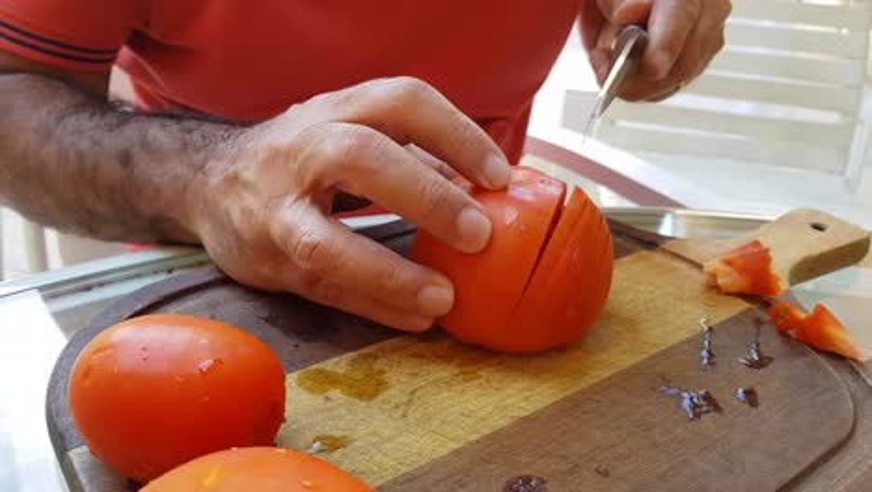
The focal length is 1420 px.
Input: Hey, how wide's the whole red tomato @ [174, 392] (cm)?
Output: 5.5 cm wide.
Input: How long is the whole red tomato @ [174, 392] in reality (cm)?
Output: It comes to about 7.9 cm.
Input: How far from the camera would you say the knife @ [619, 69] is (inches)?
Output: Close to 29.4 in.
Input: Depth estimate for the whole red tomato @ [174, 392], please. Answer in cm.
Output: Somewhere near 51.7 cm.
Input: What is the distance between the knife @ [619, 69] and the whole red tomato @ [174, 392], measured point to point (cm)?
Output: roughly 33.2 cm
